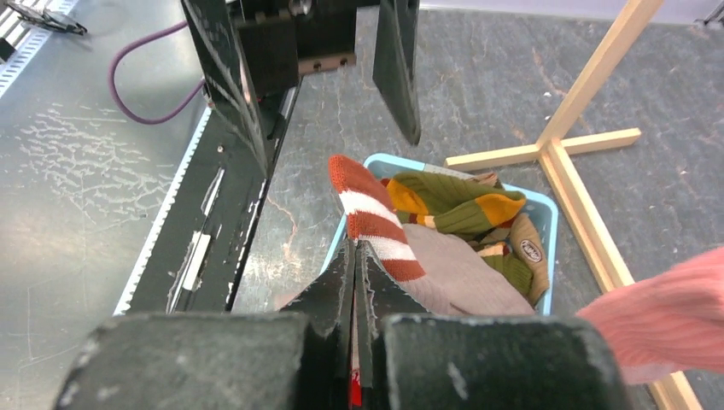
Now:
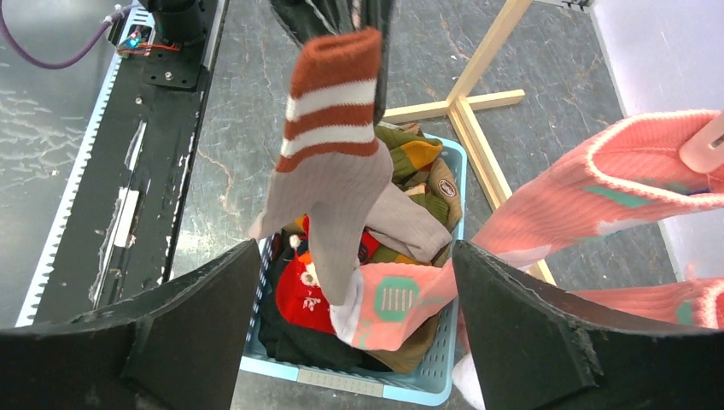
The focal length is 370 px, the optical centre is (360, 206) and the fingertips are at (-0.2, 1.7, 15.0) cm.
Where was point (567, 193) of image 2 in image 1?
[685, 321]
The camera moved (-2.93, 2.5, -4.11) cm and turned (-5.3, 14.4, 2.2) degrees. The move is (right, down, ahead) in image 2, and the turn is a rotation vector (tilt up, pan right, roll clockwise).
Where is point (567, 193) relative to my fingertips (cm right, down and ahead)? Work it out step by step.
Match in image 1: (685, 321)
Lens distortion: small
Without the rotation = (685, 321) rotated by (5.3, -14.4, -2.2) degrees = (546, 261)
Shift in y = 261 - 193 = 68 px
Pixels from centre = 261 - 206 = 55 px
Depth = (focal length * move down - pixels from centre * move ahead) / shift = (370 * 2.5 - 55 * (-4.11)) / 68 = (925 - (-226.05)) / 68 = 1151.05 / 68 = 16.9 cm
Right of the camera = (x - centre x) * depth / focal length = (567 - 360) * 16.9 / 370 = 9.5 cm
Down from the camera = (y - centre y) * depth / focal length = (193 - 206) * 16.9 / 370 = -0.6 cm
From the fingertips = (right, down, depth) - fingertips = (9.5, -0.6, 16.9) - (-0.2, 1.7, 15.0) = (9.7, -2.3, 1.9) cm
Between the fingers? no
